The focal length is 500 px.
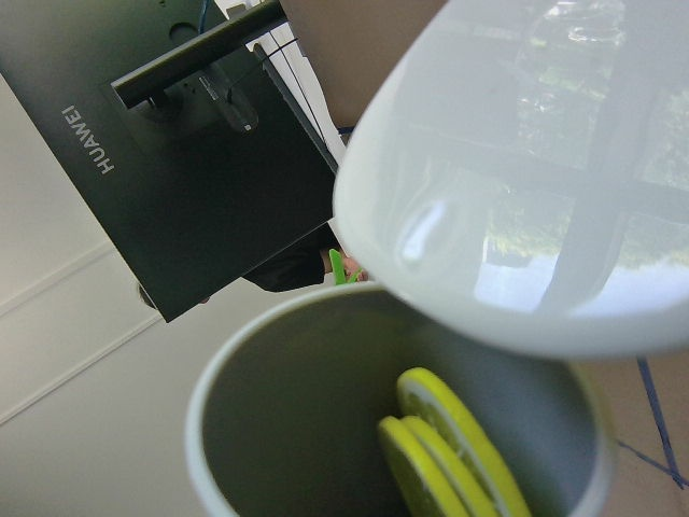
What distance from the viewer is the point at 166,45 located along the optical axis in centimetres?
73.1

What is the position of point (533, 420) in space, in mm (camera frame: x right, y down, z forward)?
(47, 41, 124)

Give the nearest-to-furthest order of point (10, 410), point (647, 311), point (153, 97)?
point (647, 311), point (153, 97), point (10, 410)

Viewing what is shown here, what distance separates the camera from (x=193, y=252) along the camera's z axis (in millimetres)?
689

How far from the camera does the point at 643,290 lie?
0.225 ft

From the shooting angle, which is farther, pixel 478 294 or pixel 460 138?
pixel 460 138

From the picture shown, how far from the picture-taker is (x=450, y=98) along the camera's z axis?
11.4 centimetres

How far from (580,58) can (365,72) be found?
0.490m

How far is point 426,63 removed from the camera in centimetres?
12.7

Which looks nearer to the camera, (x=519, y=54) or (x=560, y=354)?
(x=560, y=354)

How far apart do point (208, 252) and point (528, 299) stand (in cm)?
65.7

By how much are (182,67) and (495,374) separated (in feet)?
2.115

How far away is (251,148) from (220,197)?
8.9 centimetres

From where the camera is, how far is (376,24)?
488mm

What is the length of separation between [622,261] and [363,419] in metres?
0.092

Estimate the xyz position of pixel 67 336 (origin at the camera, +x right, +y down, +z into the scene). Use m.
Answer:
(-1.312, 0.376, 2.342)

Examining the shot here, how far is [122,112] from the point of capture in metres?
0.697

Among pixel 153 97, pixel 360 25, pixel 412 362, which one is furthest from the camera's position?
pixel 153 97

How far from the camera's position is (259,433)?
0.123m

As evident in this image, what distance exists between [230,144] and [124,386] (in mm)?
2141

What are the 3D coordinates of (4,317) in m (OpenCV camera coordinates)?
(-1.534, 0.272, 2.231)

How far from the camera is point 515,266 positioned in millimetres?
80

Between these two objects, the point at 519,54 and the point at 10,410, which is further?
the point at 10,410
